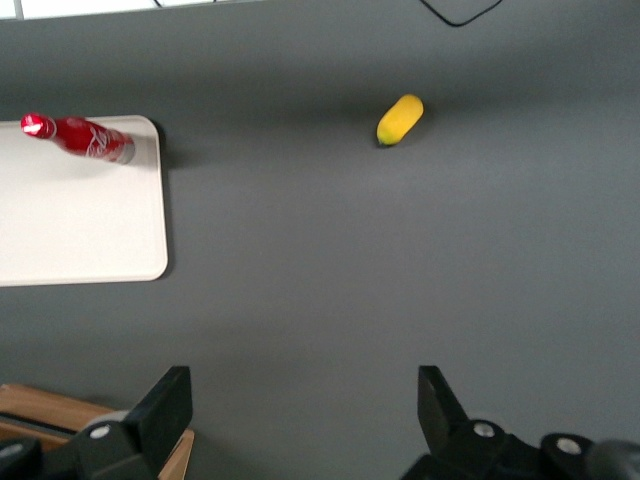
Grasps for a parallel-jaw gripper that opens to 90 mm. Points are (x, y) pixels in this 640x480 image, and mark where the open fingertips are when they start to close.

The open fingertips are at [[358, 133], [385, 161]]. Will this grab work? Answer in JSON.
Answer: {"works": false, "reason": "misses"}

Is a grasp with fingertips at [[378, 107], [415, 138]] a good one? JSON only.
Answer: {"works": true}

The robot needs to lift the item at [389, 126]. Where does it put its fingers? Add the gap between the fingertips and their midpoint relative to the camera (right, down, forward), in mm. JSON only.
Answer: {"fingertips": [[383, 108], [412, 135]], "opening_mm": 62, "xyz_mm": [114, -185, 601]}

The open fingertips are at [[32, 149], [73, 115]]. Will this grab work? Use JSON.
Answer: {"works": true}

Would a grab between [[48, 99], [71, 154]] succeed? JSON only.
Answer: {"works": true}

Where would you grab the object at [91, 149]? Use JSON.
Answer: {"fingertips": [[57, 153], [61, 109]]}

